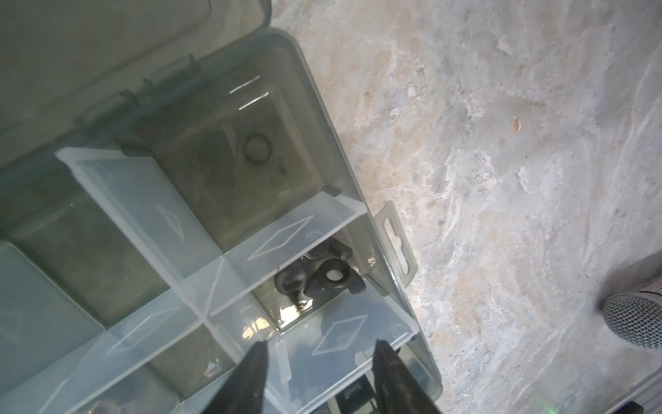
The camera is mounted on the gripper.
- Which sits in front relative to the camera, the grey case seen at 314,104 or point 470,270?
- The grey case seen at 314,104
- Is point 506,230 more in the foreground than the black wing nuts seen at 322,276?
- No
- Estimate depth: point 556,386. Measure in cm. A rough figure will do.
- Roughly 27 centimeters
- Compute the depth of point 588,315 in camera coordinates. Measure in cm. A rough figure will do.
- Roughly 25 centimeters
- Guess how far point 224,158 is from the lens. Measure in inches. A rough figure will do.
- Roughly 5 inches
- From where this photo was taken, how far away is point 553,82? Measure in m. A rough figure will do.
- Roughly 0.17 meters
